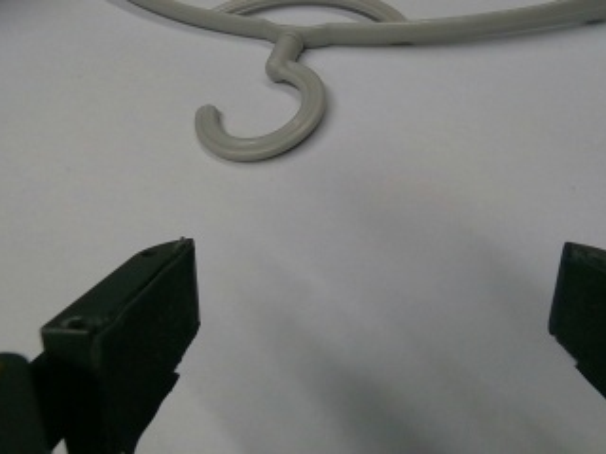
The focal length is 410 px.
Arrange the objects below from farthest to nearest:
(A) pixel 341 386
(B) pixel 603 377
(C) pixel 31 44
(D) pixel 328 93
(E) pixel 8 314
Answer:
1. (C) pixel 31 44
2. (D) pixel 328 93
3. (E) pixel 8 314
4. (A) pixel 341 386
5. (B) pixel 603 377

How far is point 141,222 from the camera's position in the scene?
17.9 centimetres

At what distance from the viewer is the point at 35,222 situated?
18.9 cm

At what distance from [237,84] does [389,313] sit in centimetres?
14.6

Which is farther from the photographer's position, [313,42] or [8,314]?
[313,42]

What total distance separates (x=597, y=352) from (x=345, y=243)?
0.093m

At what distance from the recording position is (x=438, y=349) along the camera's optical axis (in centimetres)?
12.8

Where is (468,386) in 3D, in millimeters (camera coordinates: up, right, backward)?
(-48, 50, -120)

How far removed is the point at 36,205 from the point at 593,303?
215mm

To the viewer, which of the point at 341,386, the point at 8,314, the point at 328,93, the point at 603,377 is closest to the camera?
the point at 603,377

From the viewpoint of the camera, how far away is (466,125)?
17.7cm

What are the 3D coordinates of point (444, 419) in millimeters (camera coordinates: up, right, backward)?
(-56, 41, -117)

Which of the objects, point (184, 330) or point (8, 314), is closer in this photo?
point (184, 330)

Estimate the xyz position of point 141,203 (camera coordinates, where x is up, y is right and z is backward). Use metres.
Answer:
(0.010, -0.070, -0.184)

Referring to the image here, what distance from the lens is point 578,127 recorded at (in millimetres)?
166

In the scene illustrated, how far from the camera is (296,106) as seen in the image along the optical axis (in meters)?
0.201

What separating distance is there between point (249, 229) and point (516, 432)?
0.114 m

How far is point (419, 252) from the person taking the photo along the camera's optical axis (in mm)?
148

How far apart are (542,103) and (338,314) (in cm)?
13.3

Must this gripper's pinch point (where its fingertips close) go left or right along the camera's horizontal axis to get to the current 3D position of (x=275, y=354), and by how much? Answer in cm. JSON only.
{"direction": "left", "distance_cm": 2.6}

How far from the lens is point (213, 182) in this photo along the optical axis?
18.4 centimetres

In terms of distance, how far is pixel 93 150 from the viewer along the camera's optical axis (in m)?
0.208

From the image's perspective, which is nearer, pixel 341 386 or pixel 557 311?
pixel 557 311

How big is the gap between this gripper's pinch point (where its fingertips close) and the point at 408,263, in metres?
0.041

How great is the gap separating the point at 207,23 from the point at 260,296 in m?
0.182

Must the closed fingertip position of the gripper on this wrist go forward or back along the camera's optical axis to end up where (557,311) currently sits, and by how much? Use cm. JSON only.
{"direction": "back", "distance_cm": 2.7}

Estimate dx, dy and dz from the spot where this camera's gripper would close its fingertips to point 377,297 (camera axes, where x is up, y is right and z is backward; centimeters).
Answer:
(-1.6, 0.9, -3.0)
